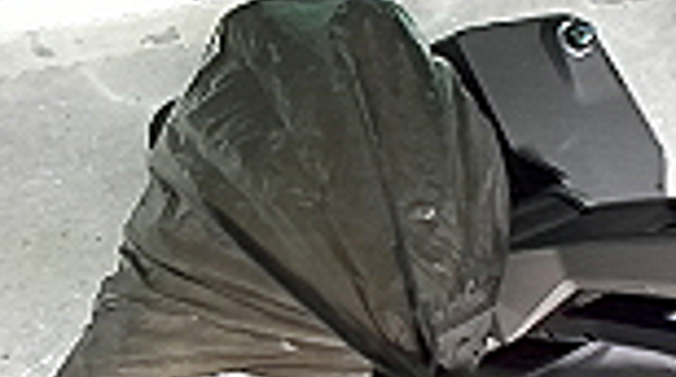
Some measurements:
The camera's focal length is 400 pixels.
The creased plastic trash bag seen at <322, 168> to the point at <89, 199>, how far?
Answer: 65.9 cm
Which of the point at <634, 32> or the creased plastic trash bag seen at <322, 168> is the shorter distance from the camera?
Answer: the creased plastic trash bag seen at <322, 168>
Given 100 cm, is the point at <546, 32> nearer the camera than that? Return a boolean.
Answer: true
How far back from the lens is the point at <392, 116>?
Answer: 18.6 cm
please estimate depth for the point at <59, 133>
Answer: 67.6 cm
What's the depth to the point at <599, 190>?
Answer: 51.0 cm
